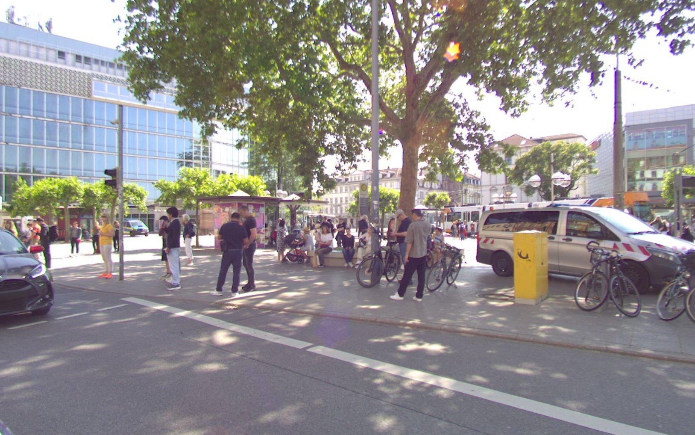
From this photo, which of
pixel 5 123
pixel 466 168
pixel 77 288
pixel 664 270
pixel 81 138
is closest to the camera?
pixel 664 270

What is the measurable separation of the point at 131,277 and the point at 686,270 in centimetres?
1224

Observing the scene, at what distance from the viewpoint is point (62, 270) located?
13722 millimetres

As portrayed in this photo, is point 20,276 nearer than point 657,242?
Yes

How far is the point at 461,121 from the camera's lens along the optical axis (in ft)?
45.7

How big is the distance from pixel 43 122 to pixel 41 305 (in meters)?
70.5

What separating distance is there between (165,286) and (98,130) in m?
71.4

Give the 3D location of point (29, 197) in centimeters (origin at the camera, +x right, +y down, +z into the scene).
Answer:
(-2779, -169, 3638)

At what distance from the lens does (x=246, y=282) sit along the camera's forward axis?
9.25 metres

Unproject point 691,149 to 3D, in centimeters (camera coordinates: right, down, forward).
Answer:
(4008, -764, 5102)

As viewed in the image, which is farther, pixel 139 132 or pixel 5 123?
pixel 139 132

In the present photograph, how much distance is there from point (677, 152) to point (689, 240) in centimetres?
5431

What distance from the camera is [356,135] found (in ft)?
59.3

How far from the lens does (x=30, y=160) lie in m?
61.8

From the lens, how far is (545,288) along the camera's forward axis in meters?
8.26

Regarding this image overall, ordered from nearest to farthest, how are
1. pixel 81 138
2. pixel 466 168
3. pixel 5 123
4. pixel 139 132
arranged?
1. pixel 466 168
2. pixel 5 123
3. pixel 81 138
4. pixel 139 132

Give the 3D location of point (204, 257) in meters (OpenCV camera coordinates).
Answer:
(-6.29, 1.70, 18.55)

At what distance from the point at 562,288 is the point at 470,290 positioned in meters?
2.16

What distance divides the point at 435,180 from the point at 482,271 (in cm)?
638

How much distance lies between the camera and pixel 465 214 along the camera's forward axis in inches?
1903

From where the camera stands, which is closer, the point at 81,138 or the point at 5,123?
the point at 5,123

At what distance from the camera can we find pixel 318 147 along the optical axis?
44.1ft

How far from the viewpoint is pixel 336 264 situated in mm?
14413
